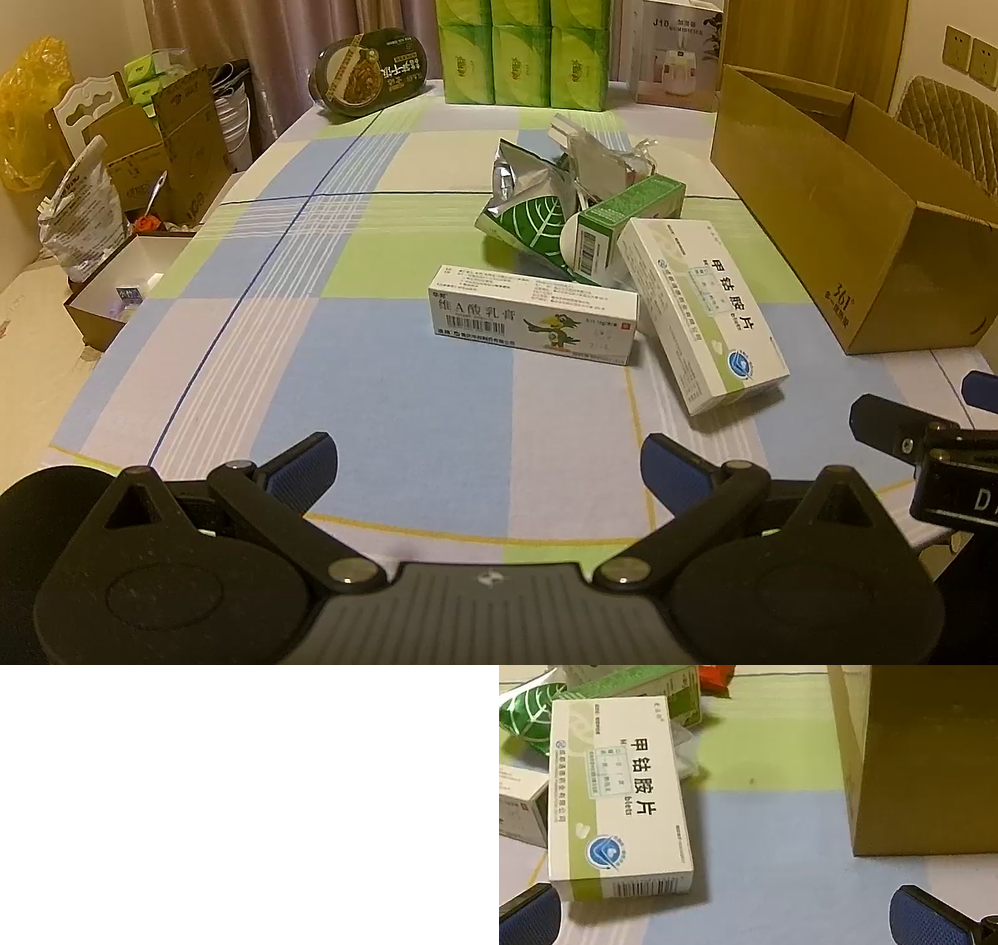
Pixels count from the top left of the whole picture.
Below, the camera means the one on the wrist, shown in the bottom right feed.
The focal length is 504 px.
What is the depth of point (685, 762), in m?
0.356
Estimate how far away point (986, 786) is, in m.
0.227
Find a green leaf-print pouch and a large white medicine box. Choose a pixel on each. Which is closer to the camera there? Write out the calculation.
Green leaf-print pouch: at (529, 710), depth ≈ 37.0 cm
Large white medicine box: at (620, 798), depth ≈ 25.7 cm
Depths: 25.7 < 37.0
Closer: large white medicine box
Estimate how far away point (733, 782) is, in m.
0.334
